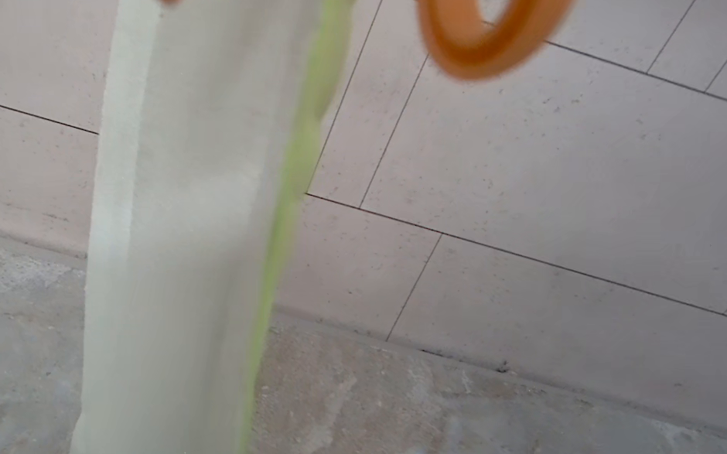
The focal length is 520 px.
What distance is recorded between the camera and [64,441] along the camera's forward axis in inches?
7.80

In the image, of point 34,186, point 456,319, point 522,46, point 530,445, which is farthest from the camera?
point 456,319

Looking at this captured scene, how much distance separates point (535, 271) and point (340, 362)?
152 millimetres

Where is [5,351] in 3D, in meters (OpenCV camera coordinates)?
(-0.170, 0.058, 0.214)

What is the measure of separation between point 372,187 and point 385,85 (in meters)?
0.06

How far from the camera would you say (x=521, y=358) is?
43.5 cm

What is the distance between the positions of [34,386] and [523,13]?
24.1 cm

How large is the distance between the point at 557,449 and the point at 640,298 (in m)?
0.12

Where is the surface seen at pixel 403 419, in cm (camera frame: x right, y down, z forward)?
(1.7, 9.9, 31.3)

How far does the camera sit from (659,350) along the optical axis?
1.492ft

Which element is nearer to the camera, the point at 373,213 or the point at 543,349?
the point at 373,213

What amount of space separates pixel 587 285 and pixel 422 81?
184mm

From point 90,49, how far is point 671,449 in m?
0.43

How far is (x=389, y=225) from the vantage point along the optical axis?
36.2 centimetres

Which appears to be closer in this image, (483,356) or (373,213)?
(373,213)

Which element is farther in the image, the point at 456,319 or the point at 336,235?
the point at 456,319

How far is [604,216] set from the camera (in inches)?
15.49

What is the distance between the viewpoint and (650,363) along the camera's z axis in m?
0.46

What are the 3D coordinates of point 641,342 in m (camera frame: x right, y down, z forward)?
(0.180, 0.073, 0.449)

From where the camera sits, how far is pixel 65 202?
11.67 inches

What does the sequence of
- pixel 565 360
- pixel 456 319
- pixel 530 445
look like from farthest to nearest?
pixel 565 360 > pixel 456 319 > pixel 530 445

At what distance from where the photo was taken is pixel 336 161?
13.05 inches

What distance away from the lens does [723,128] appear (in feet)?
1.24
